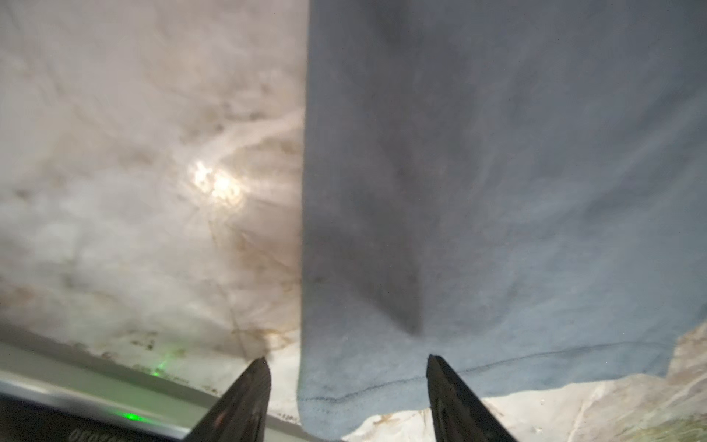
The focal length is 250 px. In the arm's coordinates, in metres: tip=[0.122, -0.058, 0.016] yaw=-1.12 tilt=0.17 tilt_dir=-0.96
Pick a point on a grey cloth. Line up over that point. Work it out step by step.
Grey cloth: pixel (506, 146)
Where the gripper would land: (342, 347)
Error right in the image ≈ 0.052 m
Error up in the image ≈ 0.076 m
Image right, in the arm's axes = (cos(yaw), sin(yaw)) = (cos(-1.12), sin(-1.12)) = (0.436, -0.900)
Image up, in the arm's axes = (-sin(yaw), cos(yaw)) = (0.900, 0.436)
Move = error right × image right + error up × image up = 0.052 × (0.436, -0.900) + 0.076 × (0.900, 0.436) = (0.091, -0.014) m
Goal = tip + move = (0.122, -0.058) + (0.091, -0.014) = (0.213, -0.072) m
Distance to move = √(0.091² + (-0.014)²) = 0.092 m
Already lined up (within 0.02 m)? 0.092 ≥ 0.02, so no
